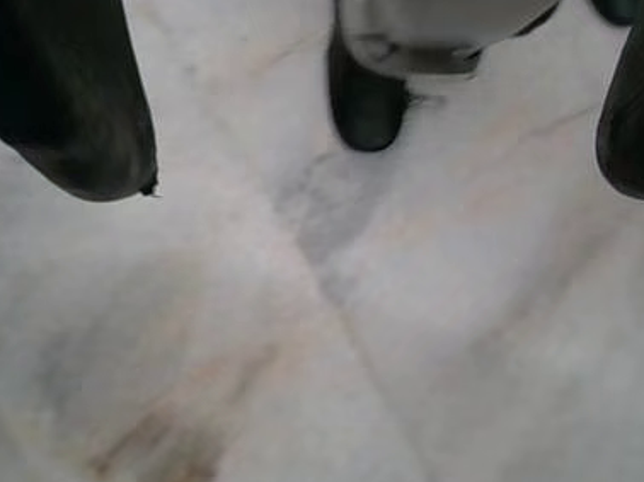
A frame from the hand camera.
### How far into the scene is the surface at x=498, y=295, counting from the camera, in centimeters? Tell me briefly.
Looks like 61.6 cm.

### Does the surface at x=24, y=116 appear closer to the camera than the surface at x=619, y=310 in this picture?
yep

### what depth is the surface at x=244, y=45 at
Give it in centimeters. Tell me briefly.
59.3 cm.

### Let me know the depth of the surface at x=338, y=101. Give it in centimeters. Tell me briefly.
Around 59.1 cm.

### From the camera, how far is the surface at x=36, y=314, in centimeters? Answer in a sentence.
The camera is 61.8 cm from the surface at x=36, y=314.

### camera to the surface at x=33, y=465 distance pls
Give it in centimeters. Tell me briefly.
Roughly 63.6 cm from the viewpoint.

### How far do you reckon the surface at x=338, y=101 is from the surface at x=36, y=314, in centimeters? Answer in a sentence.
I'd say 32.9 cm.

